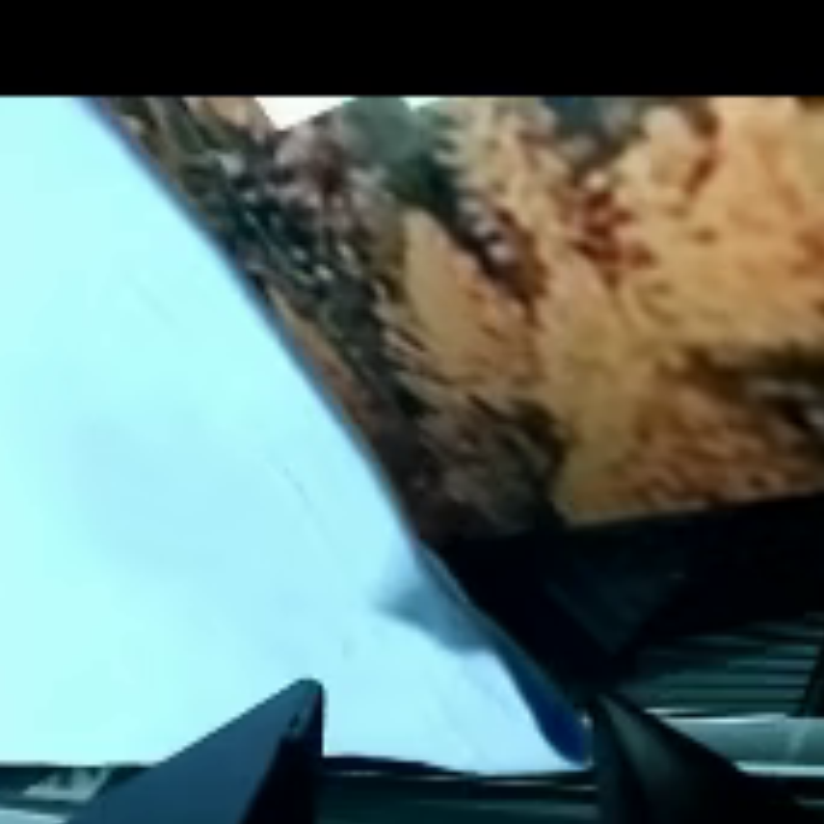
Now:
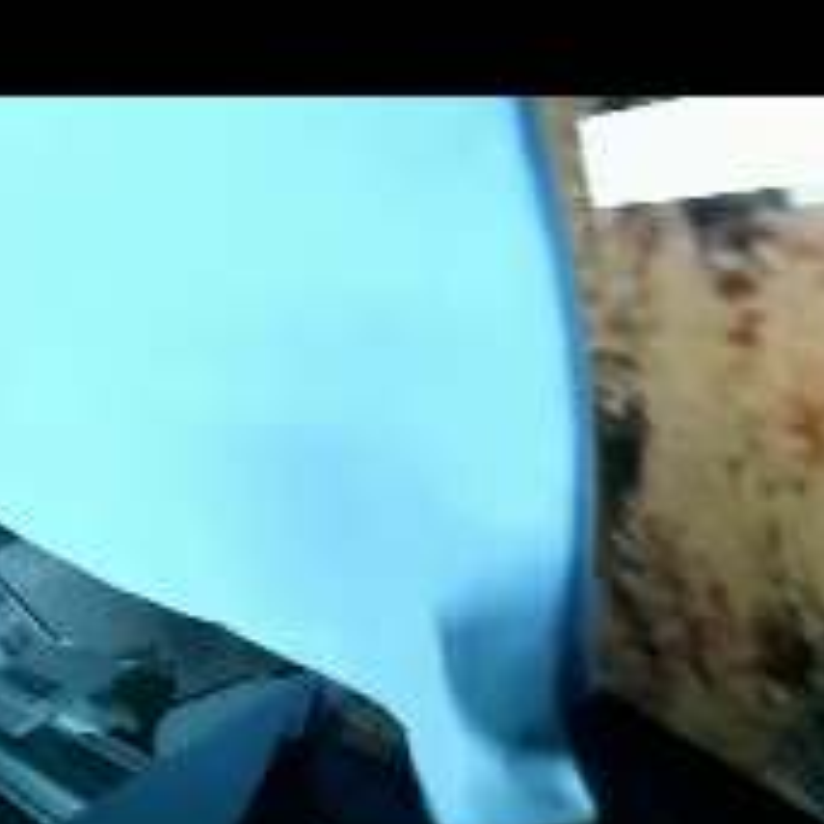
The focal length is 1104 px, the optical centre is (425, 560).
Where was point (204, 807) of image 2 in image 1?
on the gripper
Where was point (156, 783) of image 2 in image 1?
on the gripper
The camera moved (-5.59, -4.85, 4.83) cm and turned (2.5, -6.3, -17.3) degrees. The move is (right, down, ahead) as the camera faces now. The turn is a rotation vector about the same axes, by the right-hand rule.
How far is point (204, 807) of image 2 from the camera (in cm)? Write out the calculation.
In image 1: it moves with the camera, so can't triangulate
Depth by eye ≈ 11.6 cm
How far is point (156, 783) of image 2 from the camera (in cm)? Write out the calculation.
In image 1: it moves with the camera, so can't triangulate
Depth by eye ≈ 12.4 cm
